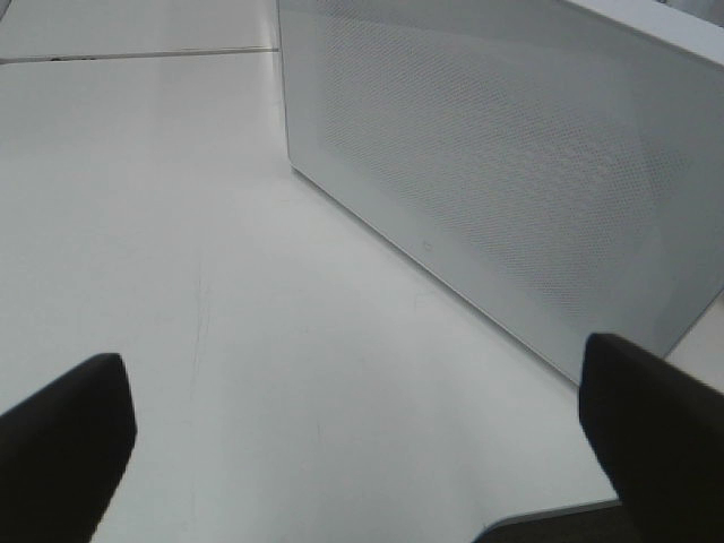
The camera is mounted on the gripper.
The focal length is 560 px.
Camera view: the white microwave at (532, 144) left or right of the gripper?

Right

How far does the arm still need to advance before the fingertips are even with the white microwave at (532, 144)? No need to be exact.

22cm

